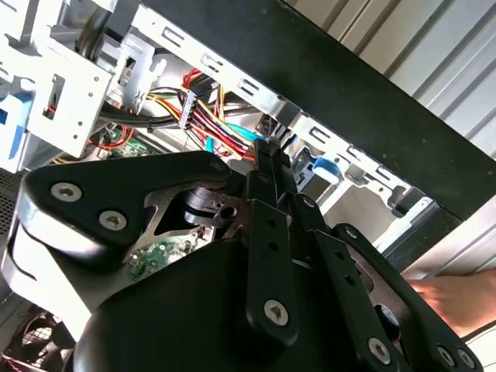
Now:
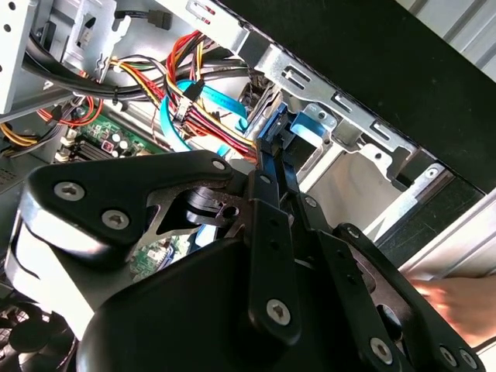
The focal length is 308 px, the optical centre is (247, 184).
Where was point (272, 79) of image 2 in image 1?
[300, 136]
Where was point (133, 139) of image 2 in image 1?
hidden
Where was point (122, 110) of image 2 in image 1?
[149, 132]
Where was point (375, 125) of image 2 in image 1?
[379, 169]
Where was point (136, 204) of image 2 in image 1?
on the gripper
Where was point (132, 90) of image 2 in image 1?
[165, 119]
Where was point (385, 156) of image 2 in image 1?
[386, 190]
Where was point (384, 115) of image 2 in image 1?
[386, 163]
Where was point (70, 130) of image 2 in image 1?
[102, 151]
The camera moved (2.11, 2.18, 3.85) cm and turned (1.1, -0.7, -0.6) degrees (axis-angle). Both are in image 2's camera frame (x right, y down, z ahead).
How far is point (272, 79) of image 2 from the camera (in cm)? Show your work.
Match in image 1: (300, 136)
Lens distortion: small
Without the rotation = (300, 136) rotated by (-1.1, 0.7, 0.6) degrees = (304, 143)
Disparity in y = 143 − 79 = 64 px
Pixels from centre = 143 − 184 = -41 px
Depth = (focal length × move down − pixels from centre × move ahead) ÷ disparity = (308 × 2.18 − (-41) × 3.85) ÷ 64 = (671.44 − (-157.85)) ÷ 64 = 829.29 ÷ 64 = 13.0 cm
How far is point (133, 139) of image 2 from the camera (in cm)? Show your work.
Match in image 1: hidden, so can't triangulate
Depth ≈ 31.3 cm
